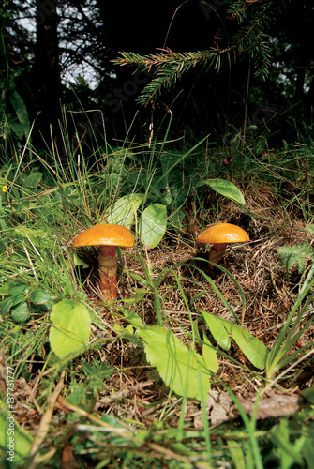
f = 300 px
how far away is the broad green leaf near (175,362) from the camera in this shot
11.1 inches.
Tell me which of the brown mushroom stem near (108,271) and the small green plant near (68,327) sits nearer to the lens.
The small green plant.
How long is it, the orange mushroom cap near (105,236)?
2.5 inches.
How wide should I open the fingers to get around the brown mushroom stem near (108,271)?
0.8 inches.
